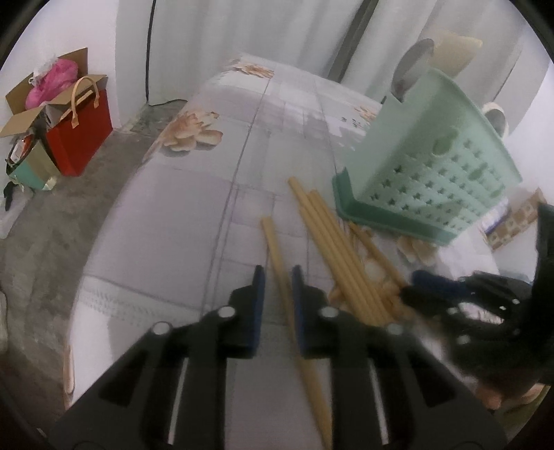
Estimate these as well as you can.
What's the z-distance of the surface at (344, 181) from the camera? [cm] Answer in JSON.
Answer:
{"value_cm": 18.6}
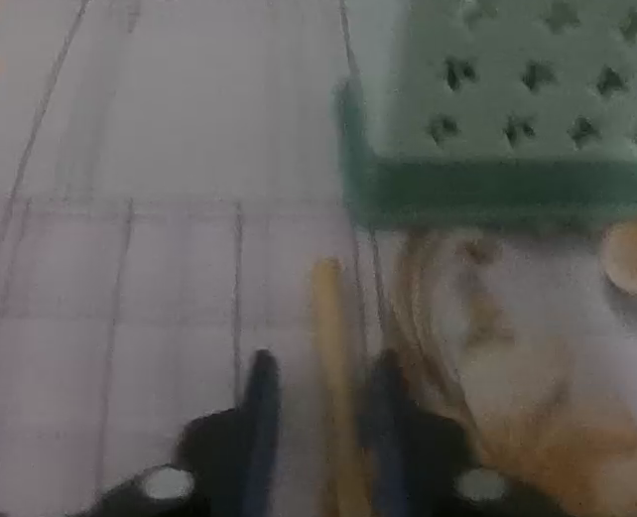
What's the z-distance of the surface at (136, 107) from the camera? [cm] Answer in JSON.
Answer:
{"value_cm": 17.6}
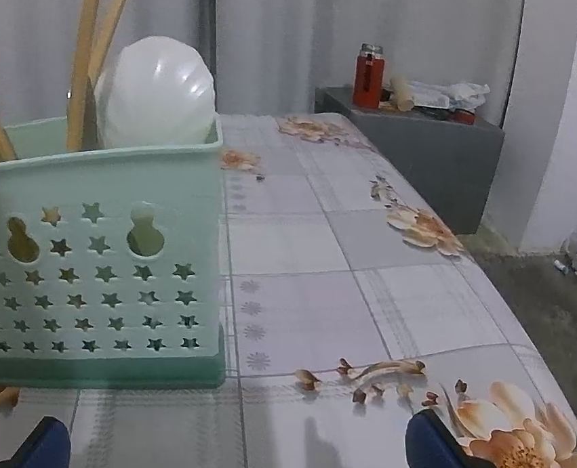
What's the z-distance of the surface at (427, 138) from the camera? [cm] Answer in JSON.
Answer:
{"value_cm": 117.4}
